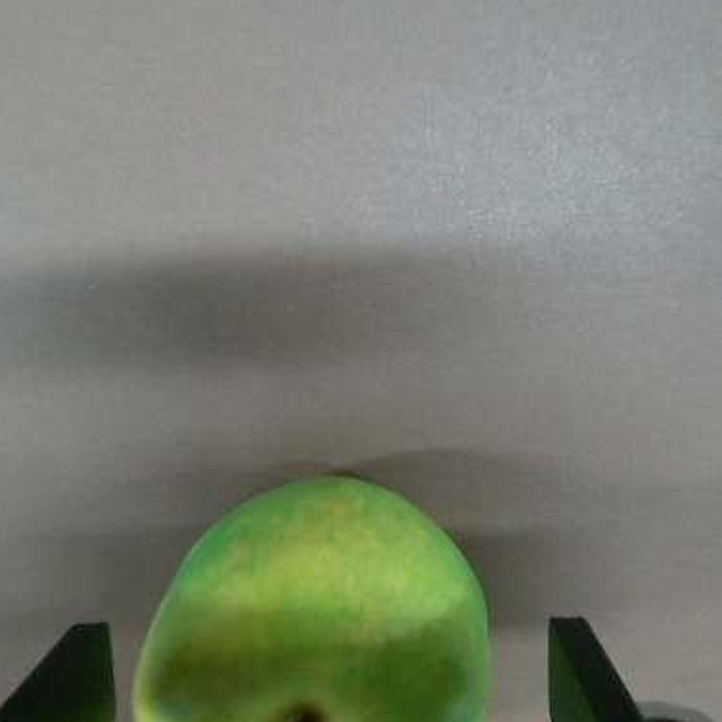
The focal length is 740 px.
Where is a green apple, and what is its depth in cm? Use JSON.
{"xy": [313, 686], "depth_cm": 14.3}
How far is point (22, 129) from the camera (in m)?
0.186
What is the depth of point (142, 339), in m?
0.194
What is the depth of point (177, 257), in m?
0.190
